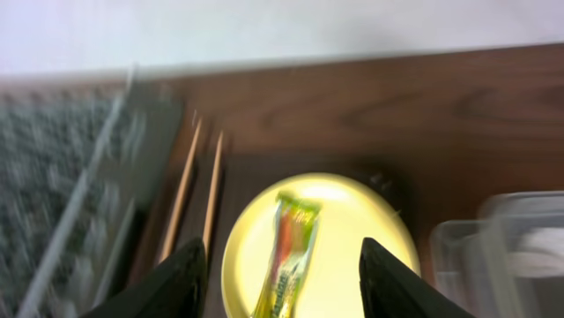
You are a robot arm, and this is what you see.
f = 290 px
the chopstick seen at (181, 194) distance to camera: 35.5cm.
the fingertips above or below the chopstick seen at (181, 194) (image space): Below.
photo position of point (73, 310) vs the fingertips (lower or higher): Lower.
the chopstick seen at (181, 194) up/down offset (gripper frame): Down by 11.8cm.
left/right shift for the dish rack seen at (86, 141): Left by 29.1cm.
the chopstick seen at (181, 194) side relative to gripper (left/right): Left.
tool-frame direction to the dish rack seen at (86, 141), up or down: Down.
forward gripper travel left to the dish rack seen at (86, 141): 32.3cm.
